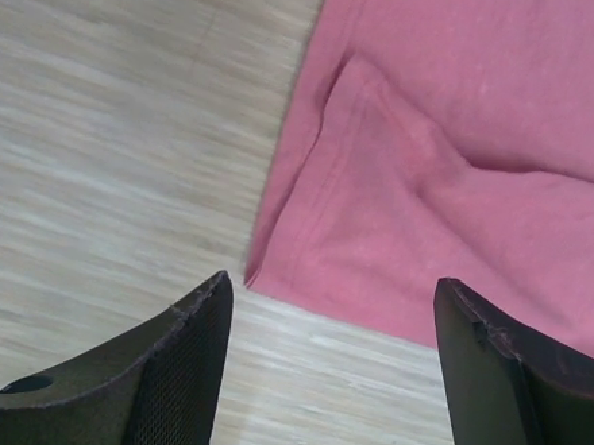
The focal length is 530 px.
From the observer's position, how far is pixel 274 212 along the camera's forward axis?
288 mm

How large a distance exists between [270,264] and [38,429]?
239mm

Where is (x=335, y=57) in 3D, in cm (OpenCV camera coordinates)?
(2.0, -8.5, 27.0)

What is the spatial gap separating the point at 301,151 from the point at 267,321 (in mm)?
99

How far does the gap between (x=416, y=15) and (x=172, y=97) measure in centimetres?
13.1

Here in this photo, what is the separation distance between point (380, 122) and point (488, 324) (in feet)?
0.594

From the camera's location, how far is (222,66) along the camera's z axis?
0.272 metres

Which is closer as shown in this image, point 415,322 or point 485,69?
point 485,69

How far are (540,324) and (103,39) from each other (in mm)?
287

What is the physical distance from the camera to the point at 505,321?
10.1cm

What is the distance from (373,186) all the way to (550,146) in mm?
102

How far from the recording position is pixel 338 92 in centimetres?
26.7

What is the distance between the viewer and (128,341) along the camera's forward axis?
0.098 metres

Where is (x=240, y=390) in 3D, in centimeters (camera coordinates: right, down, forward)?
(-3.2, 9.9, 31.6)

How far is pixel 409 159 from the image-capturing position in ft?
0.904

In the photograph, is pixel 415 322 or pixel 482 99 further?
pixel 415 322

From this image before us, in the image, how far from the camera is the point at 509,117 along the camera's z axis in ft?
0.913

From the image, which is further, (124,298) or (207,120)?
(124,298)

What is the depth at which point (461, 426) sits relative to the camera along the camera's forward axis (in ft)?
0.384

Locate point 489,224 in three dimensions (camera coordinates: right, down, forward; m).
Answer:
(0.109, 0.001, 0.292)

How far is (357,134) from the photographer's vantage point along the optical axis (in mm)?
271
